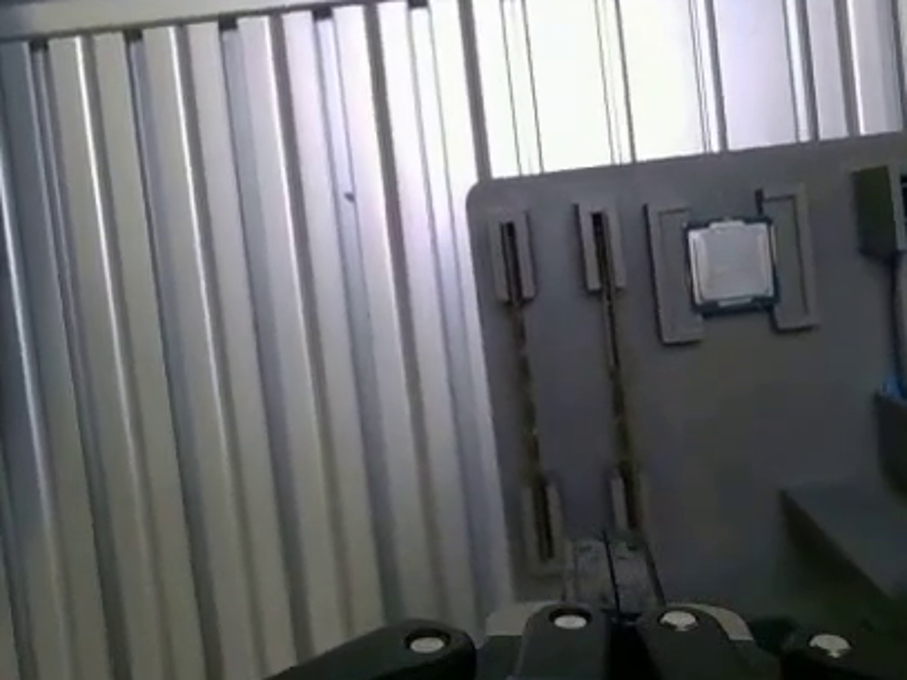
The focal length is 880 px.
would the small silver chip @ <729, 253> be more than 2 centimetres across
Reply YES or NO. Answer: YES
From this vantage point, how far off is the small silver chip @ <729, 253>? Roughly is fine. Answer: About 35 centimetres
